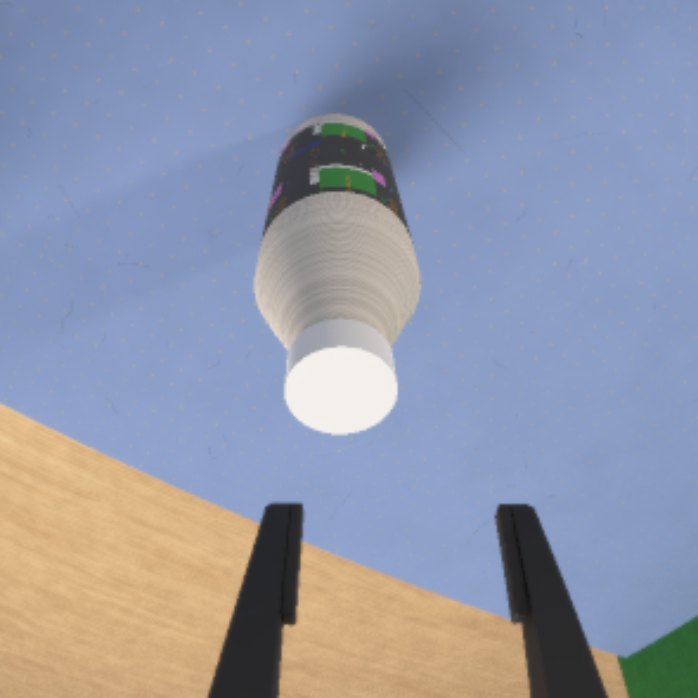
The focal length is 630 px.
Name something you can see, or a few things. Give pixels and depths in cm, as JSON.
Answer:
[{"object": "bottle", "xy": [337, 273], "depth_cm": 18.1}]

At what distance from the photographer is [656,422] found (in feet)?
1.396

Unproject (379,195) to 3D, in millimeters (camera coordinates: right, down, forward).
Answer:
(11, -54, 218)

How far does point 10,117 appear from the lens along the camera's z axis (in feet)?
0.929

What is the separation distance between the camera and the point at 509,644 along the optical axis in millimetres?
2229

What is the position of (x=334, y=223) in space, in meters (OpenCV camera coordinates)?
(-0.004, -0.039, 0.192)

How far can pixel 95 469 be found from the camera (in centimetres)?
157.2

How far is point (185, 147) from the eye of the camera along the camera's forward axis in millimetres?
302

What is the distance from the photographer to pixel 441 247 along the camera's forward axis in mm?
341

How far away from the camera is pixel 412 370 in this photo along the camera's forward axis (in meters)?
0.391

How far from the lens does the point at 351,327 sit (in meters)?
0.165
